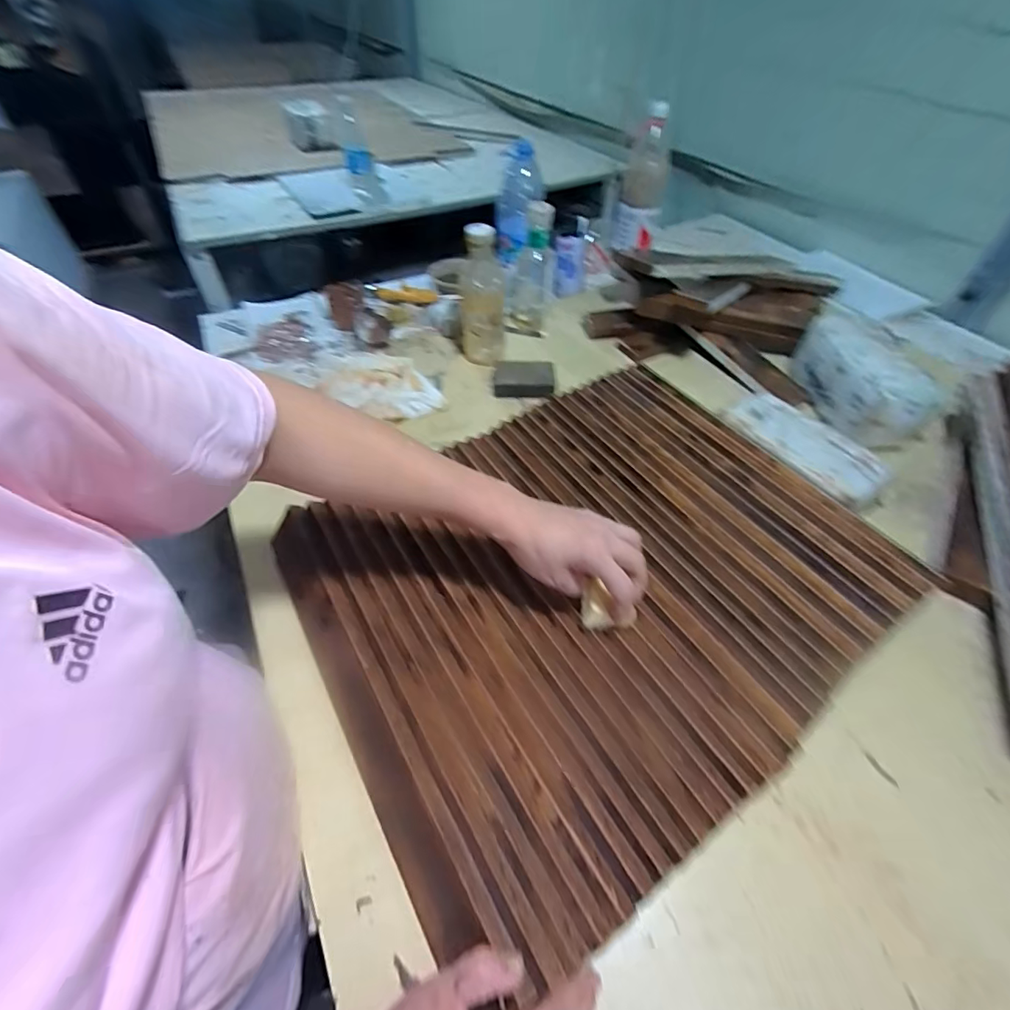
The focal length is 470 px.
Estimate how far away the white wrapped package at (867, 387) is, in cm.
72.4
